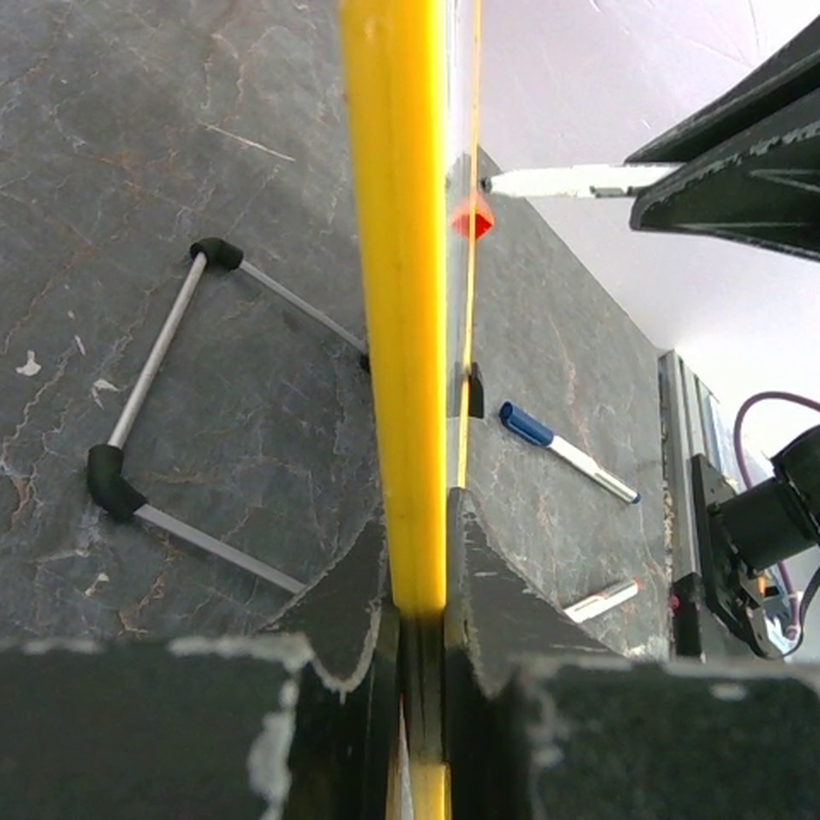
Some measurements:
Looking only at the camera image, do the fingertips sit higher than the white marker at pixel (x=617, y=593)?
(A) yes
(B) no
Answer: (A)
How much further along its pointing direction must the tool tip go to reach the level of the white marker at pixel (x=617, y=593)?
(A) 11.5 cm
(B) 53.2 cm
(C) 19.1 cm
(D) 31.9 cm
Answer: (A)
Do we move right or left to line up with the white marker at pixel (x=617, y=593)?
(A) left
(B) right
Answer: (B)
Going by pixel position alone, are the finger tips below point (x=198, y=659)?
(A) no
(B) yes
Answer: (A)
